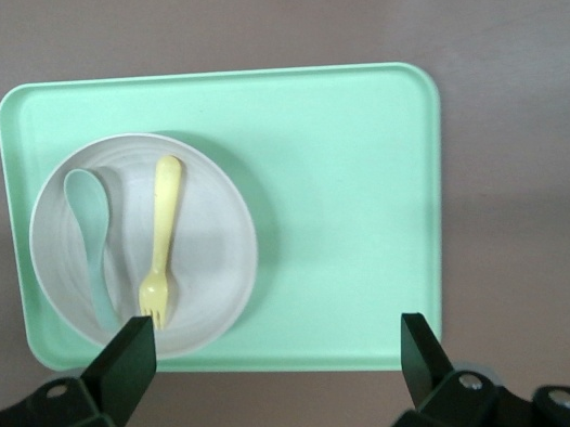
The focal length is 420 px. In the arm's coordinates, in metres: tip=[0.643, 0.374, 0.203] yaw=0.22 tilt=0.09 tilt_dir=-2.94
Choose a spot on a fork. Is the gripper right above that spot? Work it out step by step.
Fork: pixel (167, 177)
Spot straight below the gripper: (312, 211)
Error right in the picture ~ -0.121 m
Error up in the picture ~ 0.031 m
Picture right, in the arm's axes = (cos(yaw), sin(yaw)) = (cos(0.22), sin(0.22)) = (0.976, 0.218)
Picture up, in the arm's axes = (-sin(yaw), cos(yaw)) = (-0.218, 0.976)
Move = error right * picture right + error up * picture up = -0.121 * (0.976, 0.218) + 0.031 * (-0.218, 0.976) = (-0.125, 0.004) m
Goal = tip + move = (0.643, 0.374) + (-0.125, 0.004) = (0.518, 0.378) m
Distance to move = sqrt((-0.125)**2 + 0.004**2) = 0.125 m
Lined up (within 0.02 m)? 0.125 >= 0.02, so no
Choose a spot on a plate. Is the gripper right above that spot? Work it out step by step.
Plate: pixel (212, 261)
Spot straight below the gripper: (312, 211)
Error right in the picture ~ -0.089 m
Error up in the picture ~ -0.046 m
Picture right, in the arm's axes = (cos(yaw), sin(yaw)) = (cos(0.22), sin(0.22)) = (0.976, 0.218)
Picture up, in the arm's axes = (-sin(yaw), cos(yaw)) = (-0.218, 0.976)
Move = error right * picture right + error up * picture up = -0.089 * (0.976, 0.218) + (-0.046) * (-0.218, 0.976) = (-0.077, -0.064) m
Goal = tip + move = (0.643, 0.374) + (-0.077, -0.064) = (0.566, 0.310) m
Distance to move = sqrt((-0.077)**2 + (-0.064)**2) = 0.100 m
Lined up (within 0.02 m)? 0.100 >= 0.02, so no
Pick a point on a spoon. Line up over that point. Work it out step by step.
Spoon: pixel (85, 193)
Spot straight below the gripper: (312, 211)
Error right in the picture ~ -0.192 m
Error up in the picture ~ 0.018 m
Picture right, in the arm's axes = (cos(yaw), sin(yaw)) = (cos(0.22), sin(0.22)) = (0.976, 0.218)
Picture up, in the arm's axes = (-sin(yaw), cos(yaw)) = (-0.218, 0.976)
Move = error right * picture right + error up * picture up = -0.192 * (0.976, 0.218) + 0.018 * (-0.218, 0.976) = (-0.191, -0.024) m
Goal = tip + move = (0.643, 0.374) + (-0.191, -0.024) = (0.452, 0.350) m
Distance to move = sqrt((-0.191)**2 + (-0.024)**2) = 0.193 m
Lined up before the move (within 0.02 m)? 0.193 >= 0.02, so no
